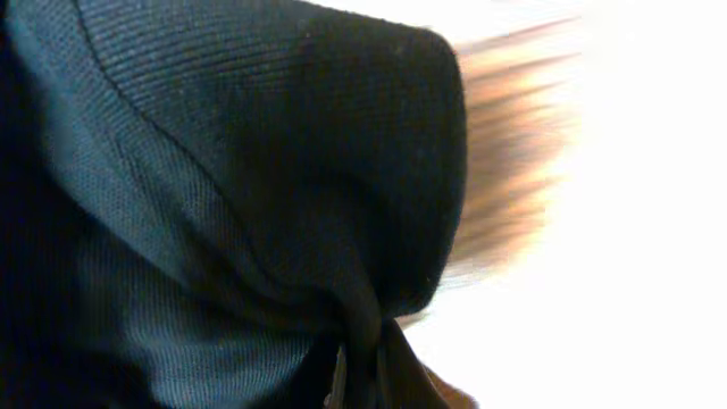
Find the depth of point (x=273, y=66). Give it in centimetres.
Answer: About 8.1cm.
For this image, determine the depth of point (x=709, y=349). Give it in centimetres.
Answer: About 10.0cm.
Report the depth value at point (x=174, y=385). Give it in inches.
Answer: About 4.1in.
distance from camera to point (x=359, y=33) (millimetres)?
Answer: About 79mm.
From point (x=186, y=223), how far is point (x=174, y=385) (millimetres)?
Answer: About 52mm.
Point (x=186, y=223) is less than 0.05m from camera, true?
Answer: No.
